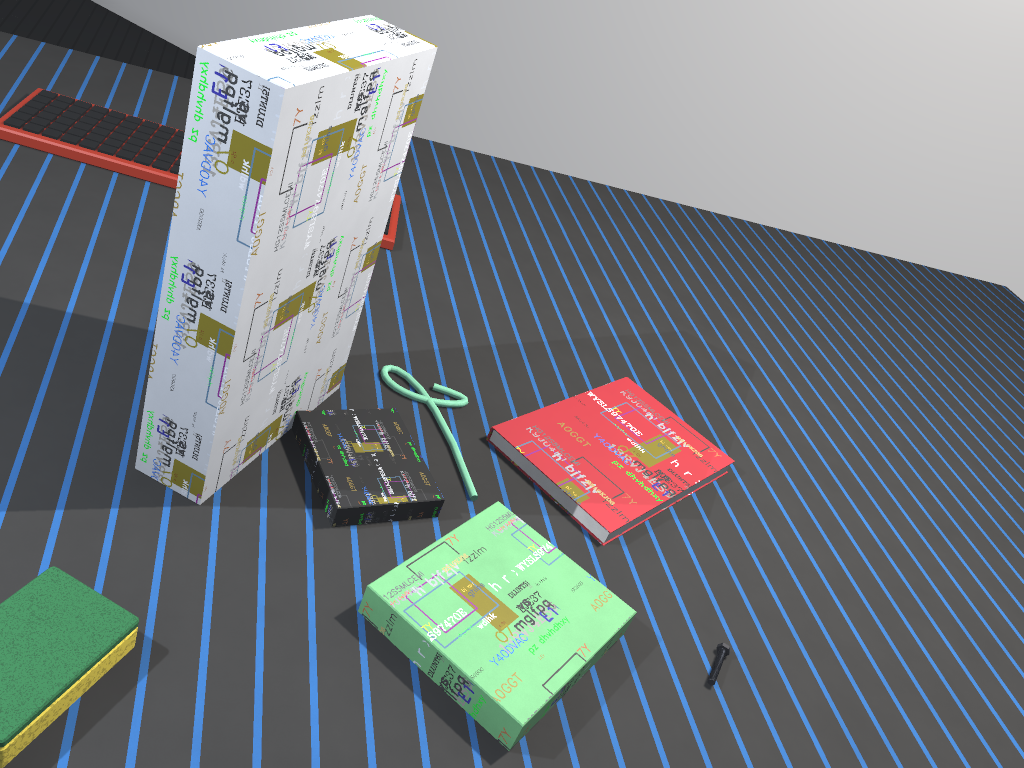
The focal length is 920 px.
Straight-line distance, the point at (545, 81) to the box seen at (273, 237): 246 cm.
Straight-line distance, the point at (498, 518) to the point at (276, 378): 20 cm.
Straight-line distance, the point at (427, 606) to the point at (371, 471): 14 cm.
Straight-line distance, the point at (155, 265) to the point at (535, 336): 39 cm.
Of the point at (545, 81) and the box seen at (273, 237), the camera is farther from the point at (545, 81).
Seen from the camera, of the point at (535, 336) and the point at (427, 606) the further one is the point at (535, 336).
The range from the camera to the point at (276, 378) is 67 cm.
